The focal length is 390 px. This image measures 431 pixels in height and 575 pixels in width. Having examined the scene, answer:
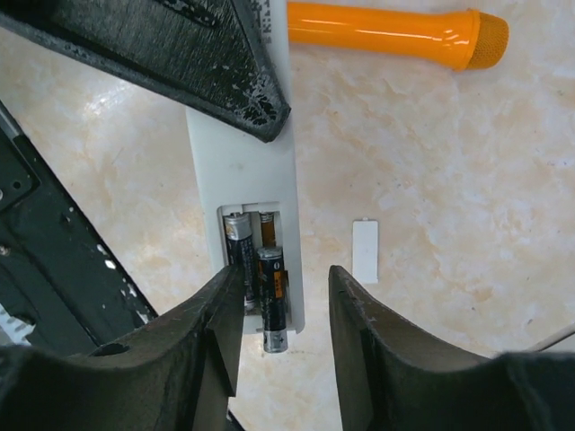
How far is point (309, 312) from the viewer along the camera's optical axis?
38.2 centimetres

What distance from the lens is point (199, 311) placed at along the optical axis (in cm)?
9.5

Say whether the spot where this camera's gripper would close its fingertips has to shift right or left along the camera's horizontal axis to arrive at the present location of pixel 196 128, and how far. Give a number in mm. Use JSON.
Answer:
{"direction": "left", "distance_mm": 28}

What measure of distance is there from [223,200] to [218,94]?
0.04 metres

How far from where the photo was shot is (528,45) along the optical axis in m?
0.35

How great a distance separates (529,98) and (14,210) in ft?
1.63

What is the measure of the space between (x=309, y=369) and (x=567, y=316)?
0.871 ft

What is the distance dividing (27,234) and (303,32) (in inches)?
12.43

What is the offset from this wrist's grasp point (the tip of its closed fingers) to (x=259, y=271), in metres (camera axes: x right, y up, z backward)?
(-0.010, 0.000, -0.003)

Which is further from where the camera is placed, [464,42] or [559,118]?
[559,118]

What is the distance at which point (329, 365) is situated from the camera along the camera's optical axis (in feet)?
1.27

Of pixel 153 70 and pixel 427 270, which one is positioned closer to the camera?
pixel 153 70

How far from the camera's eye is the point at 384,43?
326 mm

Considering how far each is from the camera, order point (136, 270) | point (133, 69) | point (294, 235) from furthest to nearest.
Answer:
point (136, 270)
point (294, 235)
point (133, 69)

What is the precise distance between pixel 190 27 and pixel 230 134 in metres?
0.03

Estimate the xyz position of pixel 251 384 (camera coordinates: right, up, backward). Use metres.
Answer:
(-0.037, -0.171, -0.391)

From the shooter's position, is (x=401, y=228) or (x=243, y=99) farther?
(x=401, y=228)

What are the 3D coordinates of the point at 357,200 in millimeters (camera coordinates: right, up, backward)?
(66, 14, -370)

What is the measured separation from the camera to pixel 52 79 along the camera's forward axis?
35.8 cm

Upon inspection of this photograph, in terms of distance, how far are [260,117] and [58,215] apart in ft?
1.08

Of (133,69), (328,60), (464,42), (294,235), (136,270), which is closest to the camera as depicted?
(133,69)

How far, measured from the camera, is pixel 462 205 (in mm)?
370

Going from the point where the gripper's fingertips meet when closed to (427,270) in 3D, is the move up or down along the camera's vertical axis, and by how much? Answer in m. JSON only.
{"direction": "down", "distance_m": 0.033}

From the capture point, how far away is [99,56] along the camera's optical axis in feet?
0.34

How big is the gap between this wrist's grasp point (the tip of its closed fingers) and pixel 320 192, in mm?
227

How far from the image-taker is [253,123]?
0.12m

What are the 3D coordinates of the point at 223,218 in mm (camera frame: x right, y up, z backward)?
(-24, -1, -143)
